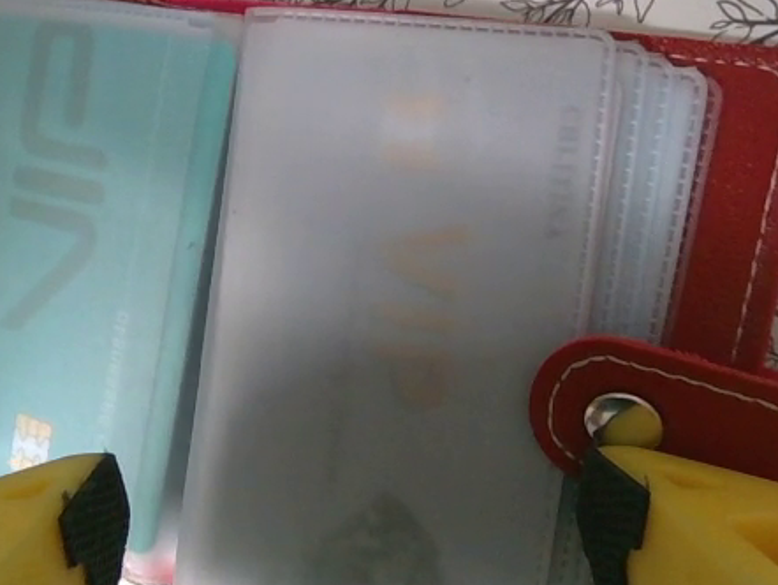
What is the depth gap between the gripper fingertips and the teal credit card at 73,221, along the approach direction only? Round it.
About 0.04 m.
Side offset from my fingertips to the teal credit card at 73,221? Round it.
Left by 0.05 m.
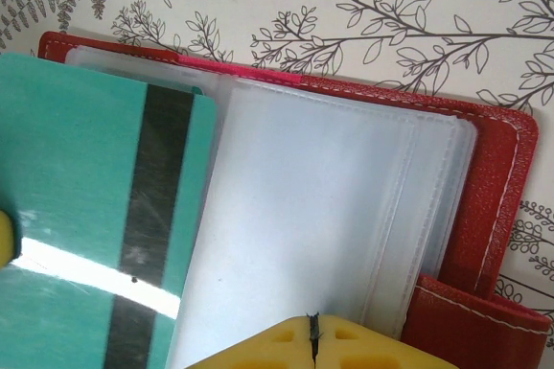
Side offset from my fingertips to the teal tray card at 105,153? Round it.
Left by 0.06 m.
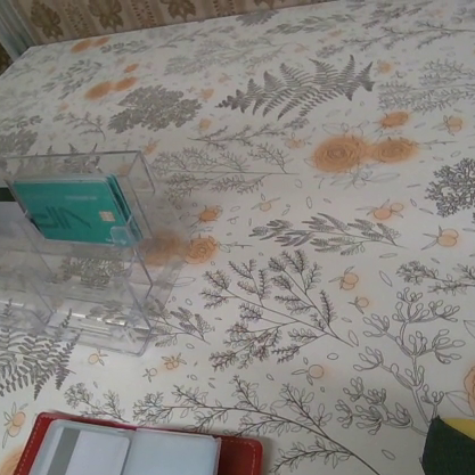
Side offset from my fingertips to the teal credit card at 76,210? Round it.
Left by 0.09 m.
